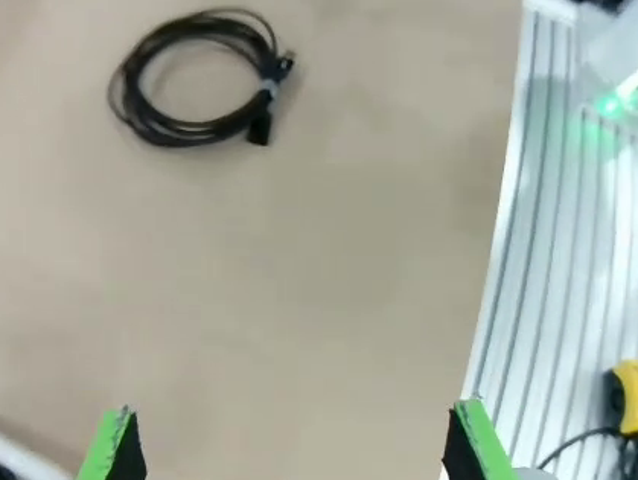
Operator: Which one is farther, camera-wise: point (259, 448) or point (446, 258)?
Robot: point (446, 258)
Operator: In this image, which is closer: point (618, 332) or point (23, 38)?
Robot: point (23, 38)
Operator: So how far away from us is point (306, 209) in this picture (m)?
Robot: 0.457
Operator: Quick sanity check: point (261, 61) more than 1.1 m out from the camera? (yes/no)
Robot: No.
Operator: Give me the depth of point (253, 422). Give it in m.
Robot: 0.388
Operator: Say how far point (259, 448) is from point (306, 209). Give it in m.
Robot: 0.196
